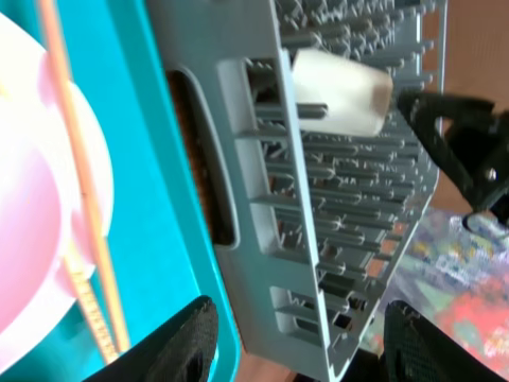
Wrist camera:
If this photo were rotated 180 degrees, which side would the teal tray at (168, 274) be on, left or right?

right

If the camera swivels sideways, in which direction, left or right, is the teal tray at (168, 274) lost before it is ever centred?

right

